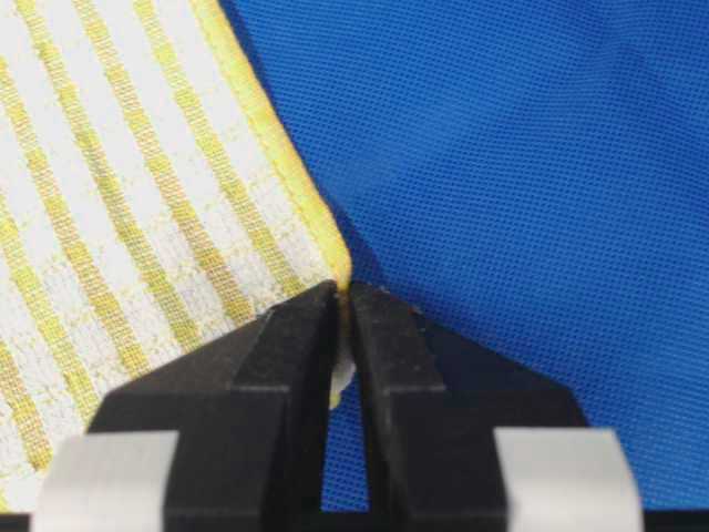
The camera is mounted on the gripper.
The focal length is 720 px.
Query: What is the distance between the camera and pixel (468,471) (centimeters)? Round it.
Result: 7
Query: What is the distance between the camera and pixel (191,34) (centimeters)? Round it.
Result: 17
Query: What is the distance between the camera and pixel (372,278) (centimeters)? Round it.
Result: 16
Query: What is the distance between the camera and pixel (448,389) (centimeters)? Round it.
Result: 9
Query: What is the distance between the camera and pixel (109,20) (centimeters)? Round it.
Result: 17
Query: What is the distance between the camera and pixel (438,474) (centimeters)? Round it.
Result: 7
